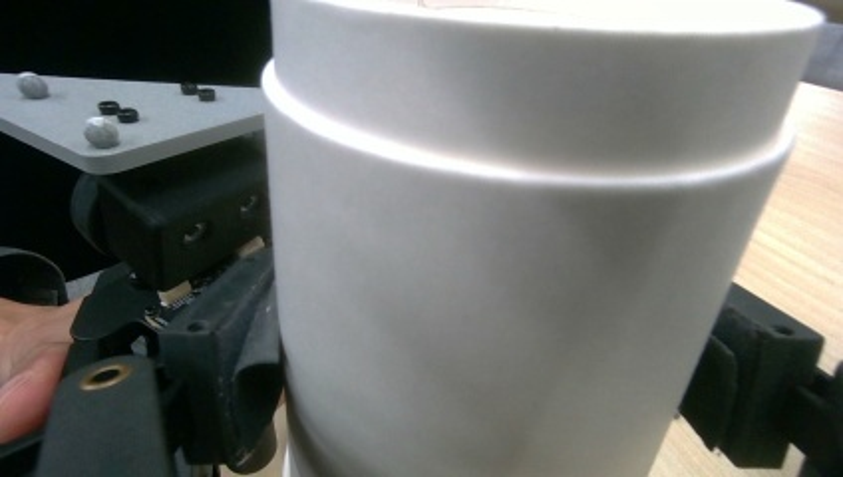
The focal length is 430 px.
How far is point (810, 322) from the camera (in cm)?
23.4
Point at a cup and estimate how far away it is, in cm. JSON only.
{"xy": [527, 299], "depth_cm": 4.6}
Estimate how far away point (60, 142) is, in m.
0.103
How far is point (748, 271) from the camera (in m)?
0.268
